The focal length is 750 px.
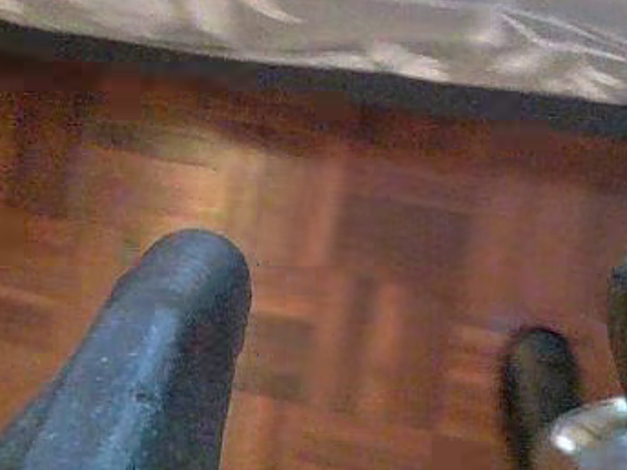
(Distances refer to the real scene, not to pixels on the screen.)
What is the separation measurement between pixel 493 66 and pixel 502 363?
33.4cm

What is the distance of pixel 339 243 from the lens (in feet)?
2.292

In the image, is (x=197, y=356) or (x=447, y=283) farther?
(x=447, y=283)

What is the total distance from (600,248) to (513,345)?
0.122 m

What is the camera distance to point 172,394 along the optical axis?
0.223 ft

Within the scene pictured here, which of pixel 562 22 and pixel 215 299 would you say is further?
pixel 562 22

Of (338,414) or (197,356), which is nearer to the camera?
(197,356)

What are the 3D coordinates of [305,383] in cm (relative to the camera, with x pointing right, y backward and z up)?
(-0.6, -71.2, -14.5)

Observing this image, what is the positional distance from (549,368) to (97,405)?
2.002ft

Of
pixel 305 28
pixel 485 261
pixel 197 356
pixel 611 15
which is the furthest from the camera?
pixel 485 261

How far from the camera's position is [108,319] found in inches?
2.97

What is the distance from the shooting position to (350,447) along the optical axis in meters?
0.696

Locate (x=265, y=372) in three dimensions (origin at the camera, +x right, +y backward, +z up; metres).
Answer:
(-0.046, -0.720, -0.136)

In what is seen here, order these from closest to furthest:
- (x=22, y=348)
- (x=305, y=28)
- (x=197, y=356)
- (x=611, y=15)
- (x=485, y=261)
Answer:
(x=197, y=356) < (x=611, y=15) < (x=305, y=28) < (x=485, y=261) < (x=22, y=348)

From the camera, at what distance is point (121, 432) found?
6.2 centimetres

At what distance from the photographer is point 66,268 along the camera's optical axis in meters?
0.747

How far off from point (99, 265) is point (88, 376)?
0.695 metres

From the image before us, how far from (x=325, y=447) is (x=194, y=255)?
2.105 ft

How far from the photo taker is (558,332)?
0.667 metres

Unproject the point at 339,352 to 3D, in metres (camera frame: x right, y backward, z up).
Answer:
(0.027, -0.705, -0.114)

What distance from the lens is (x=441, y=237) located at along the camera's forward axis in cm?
68.1

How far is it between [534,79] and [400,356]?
0.330 metres

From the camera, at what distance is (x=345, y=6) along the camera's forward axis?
1.356 ft
